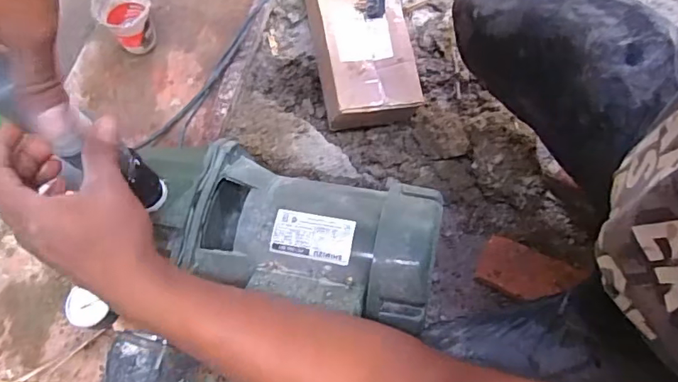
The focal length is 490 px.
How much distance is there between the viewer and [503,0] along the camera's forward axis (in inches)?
22.96

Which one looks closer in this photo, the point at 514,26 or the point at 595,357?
the point at 595,357

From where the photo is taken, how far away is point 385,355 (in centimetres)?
34.7

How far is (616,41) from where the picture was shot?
1.753 feet

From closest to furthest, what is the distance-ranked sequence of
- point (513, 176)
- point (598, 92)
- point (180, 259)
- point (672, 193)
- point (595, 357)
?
point (672, 193) → point (595, 357) → point (180, 259) → point (598, 92) → point (513, 176)

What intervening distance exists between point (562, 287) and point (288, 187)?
505mm

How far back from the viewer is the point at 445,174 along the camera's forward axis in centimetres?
86.8

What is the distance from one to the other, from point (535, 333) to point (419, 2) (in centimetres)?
76.6

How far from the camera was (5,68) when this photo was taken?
301mm

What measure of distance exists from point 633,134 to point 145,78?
2.423 ft

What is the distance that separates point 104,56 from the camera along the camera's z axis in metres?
0.866

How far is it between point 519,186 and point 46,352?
76.4cm

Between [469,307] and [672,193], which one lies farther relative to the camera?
[469,307]

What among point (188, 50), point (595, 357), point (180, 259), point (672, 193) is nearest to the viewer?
point (672, 193)

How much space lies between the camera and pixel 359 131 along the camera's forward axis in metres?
0.924

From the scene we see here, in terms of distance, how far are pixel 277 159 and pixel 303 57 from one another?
9.22 inches

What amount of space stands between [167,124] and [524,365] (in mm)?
649

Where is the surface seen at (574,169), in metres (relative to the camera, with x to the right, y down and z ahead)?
(0.296, -0.027, 0.624)

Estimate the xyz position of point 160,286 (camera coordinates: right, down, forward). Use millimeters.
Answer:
(-122, 66, 336)

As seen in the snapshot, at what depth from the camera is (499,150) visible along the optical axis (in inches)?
31.40

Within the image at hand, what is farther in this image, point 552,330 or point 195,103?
point 195,103

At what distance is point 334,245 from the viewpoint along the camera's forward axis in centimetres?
46.1

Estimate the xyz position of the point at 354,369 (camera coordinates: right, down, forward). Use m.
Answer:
(0.010, 0.123, 0.340)
